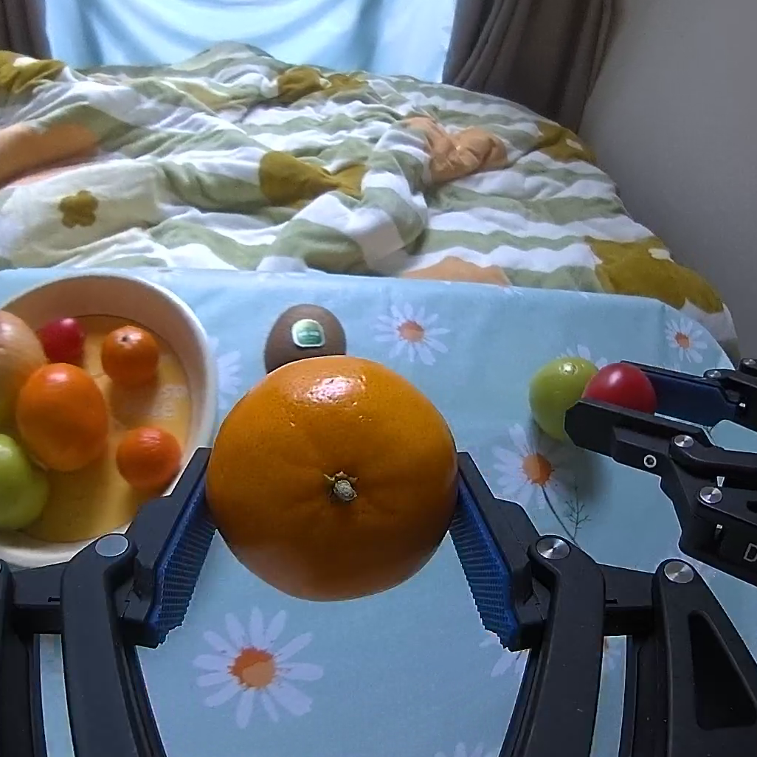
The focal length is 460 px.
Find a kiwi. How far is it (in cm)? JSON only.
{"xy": [302, 332], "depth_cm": 27.1}
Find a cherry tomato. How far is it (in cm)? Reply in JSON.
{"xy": [622, 385], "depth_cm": 14.7}
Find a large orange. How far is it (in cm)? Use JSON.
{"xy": [330, 475], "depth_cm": 8.3}
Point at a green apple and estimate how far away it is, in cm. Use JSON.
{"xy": [3, 488], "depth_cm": 17.5}
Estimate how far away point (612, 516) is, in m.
0.25
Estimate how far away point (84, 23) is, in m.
1.05
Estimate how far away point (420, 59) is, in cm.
129.6
